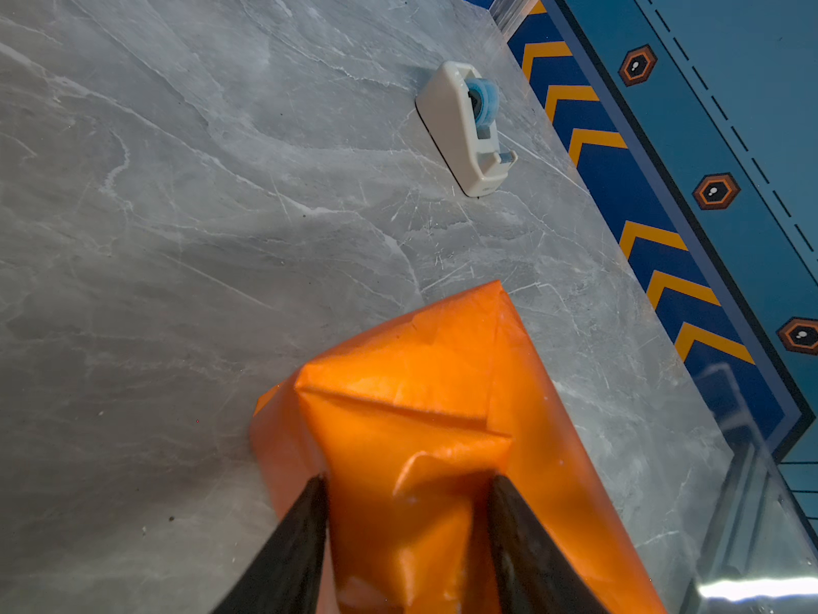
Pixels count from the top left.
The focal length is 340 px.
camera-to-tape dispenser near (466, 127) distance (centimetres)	33.0
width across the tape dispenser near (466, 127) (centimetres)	6.6
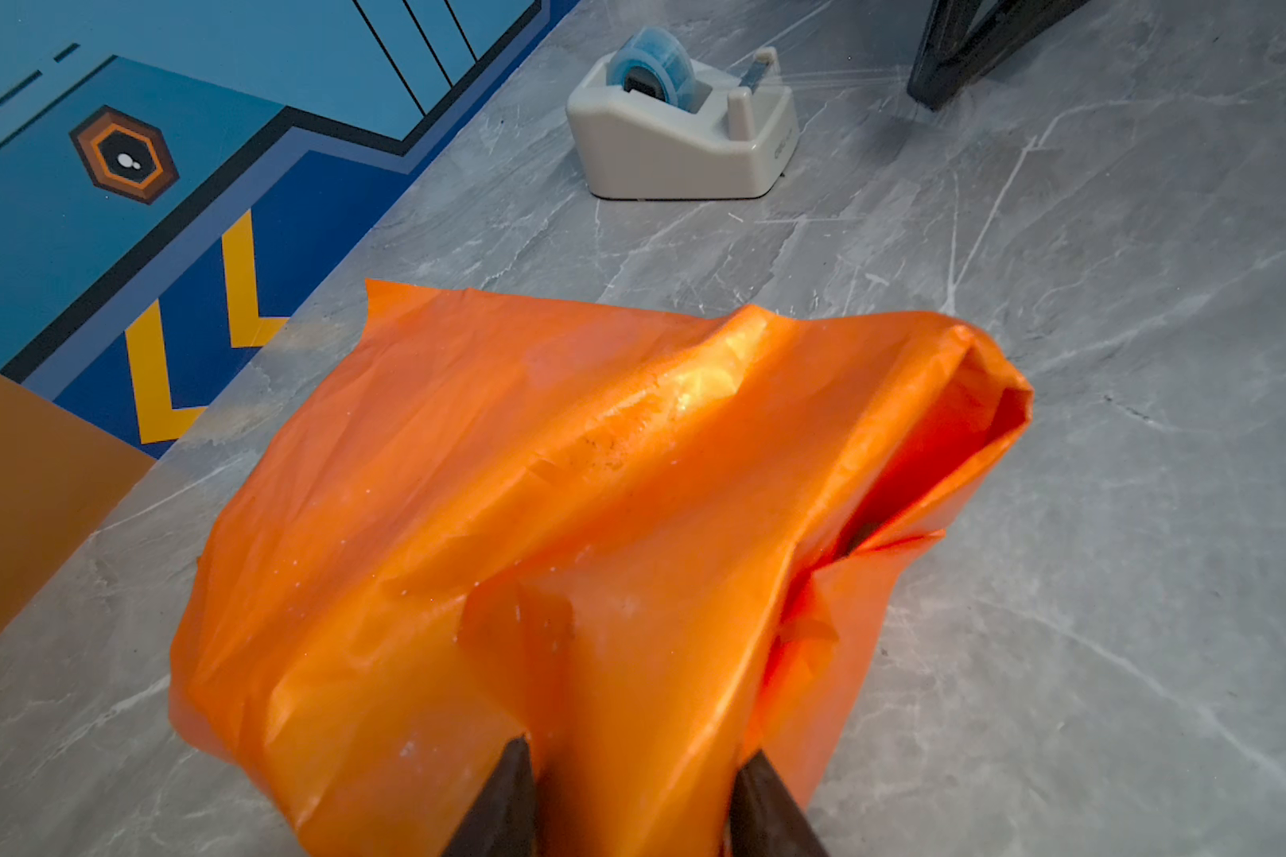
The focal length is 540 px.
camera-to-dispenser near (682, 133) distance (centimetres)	26.7
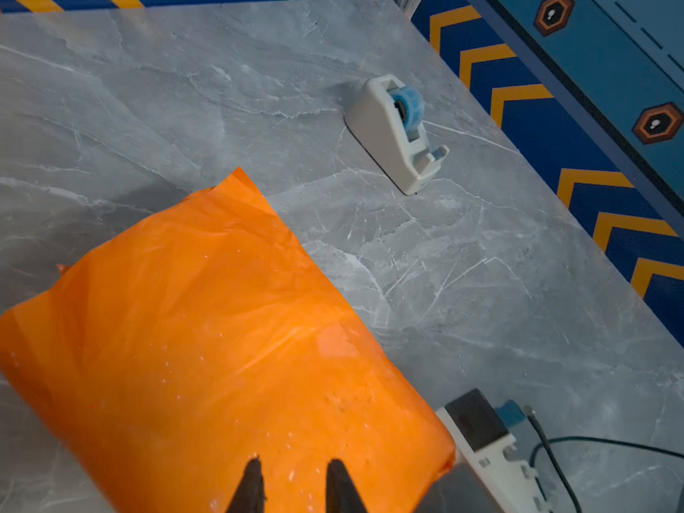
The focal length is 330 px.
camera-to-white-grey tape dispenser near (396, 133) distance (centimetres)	35.1
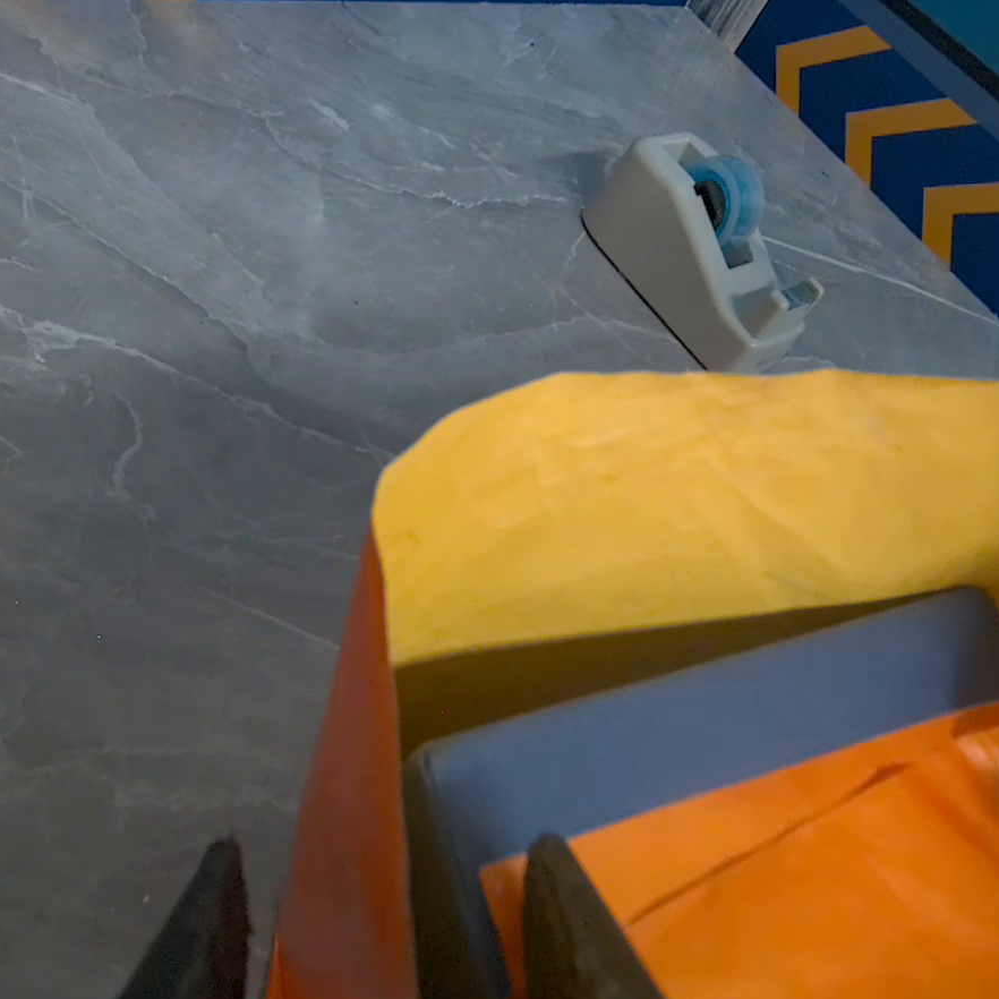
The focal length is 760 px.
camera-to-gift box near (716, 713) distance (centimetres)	11.6
